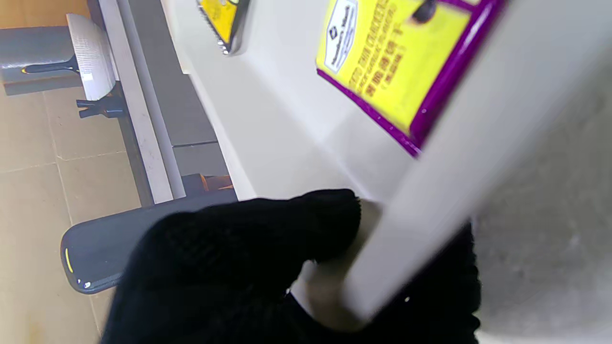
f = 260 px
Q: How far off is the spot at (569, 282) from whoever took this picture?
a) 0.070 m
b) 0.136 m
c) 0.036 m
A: a
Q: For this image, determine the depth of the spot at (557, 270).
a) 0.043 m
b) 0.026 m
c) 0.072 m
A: c
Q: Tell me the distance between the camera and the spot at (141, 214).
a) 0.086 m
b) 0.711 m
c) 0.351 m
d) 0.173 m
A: c
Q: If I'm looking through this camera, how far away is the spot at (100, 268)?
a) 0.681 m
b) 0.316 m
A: b
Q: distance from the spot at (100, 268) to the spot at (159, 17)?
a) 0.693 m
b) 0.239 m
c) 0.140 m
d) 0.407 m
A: d
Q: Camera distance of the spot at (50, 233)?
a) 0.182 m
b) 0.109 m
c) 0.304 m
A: c
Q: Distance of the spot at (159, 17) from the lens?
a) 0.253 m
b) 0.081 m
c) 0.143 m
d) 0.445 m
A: d
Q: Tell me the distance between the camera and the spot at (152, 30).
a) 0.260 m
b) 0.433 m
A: b
